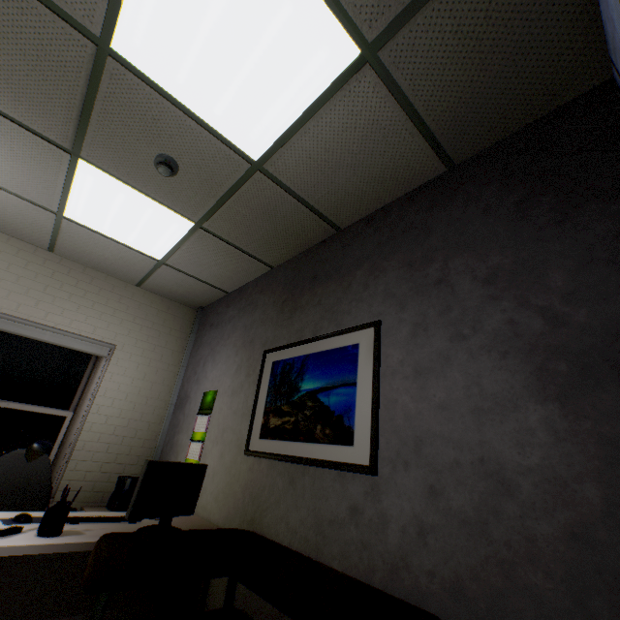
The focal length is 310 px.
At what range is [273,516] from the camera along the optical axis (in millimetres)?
2062

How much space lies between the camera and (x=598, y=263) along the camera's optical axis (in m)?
1.28

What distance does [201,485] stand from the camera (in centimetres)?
237

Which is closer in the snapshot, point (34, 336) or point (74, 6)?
point (74, 6)

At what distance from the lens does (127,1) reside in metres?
1.49

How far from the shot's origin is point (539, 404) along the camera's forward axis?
4.09ft

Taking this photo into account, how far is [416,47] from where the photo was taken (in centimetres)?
151

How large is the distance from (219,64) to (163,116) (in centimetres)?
56

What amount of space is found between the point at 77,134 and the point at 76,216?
1114mm

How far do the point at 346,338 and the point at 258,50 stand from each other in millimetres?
1729

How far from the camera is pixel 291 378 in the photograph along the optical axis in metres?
2.47

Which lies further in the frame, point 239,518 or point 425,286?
point 239,518

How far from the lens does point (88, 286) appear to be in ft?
12.9

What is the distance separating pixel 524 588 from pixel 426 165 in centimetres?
219

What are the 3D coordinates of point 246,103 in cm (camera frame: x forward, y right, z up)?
(185, -38, 124)

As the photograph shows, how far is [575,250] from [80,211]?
12.4 ft

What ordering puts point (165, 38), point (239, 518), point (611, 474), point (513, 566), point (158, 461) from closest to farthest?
point (611, 474)
point (513, 566)
point (165, 38)
point (158, 461)
point (239, 518)

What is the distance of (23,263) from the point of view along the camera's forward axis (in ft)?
11.7

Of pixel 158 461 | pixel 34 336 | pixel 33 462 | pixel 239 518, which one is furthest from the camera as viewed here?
pixel 34 336

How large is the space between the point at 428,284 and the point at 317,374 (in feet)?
3.26

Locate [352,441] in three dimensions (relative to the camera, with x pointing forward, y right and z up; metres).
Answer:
(1.82, 0.25, -0.77)

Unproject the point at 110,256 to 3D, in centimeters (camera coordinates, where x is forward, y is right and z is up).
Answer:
(366, -235, 63)
